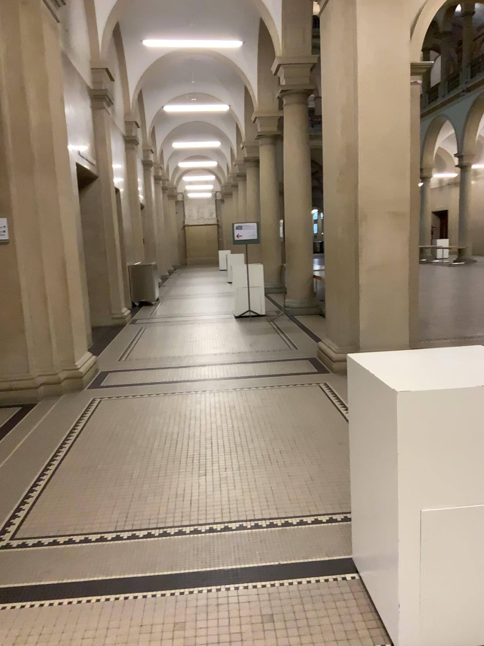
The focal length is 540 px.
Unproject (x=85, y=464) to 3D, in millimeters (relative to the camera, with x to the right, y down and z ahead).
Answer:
(-1090, 992, 3736)

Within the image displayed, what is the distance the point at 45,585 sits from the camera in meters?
2.43

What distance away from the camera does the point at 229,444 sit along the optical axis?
157 inches

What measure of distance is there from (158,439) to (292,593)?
2053mm

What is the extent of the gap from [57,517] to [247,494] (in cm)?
108

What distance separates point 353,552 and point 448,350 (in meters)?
0.98

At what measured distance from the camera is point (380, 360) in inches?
85.7

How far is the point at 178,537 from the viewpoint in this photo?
2768 millimetres

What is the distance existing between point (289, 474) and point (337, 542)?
80 cm

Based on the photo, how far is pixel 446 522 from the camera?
185 centimetres

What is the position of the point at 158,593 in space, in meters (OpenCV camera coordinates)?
(-0.37, 1.18, 2.34)

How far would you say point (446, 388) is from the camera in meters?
1.79

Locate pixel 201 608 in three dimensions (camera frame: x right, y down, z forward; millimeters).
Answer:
(-171, 1188, 2232)

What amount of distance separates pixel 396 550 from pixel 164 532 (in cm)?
138

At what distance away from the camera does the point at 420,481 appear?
182 cm

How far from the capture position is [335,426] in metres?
4.30

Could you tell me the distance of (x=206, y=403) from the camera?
4949 mm
